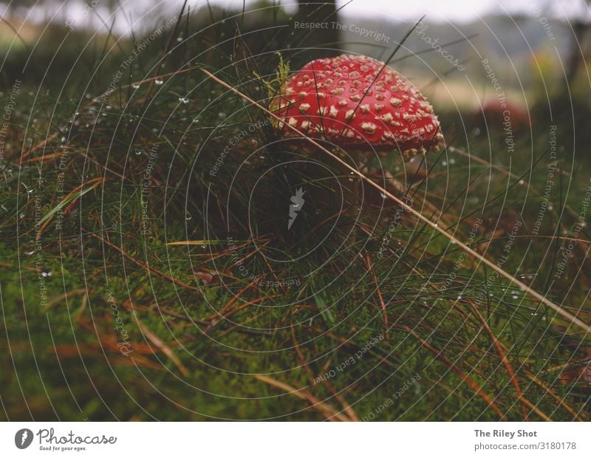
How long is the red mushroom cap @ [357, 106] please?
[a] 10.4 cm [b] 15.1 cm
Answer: [a] 10.4 cm
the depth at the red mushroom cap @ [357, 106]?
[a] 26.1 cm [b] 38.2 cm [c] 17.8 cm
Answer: [b] 38.2 cm
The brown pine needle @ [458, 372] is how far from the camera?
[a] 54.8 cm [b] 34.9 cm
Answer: [b] 34.9 cm
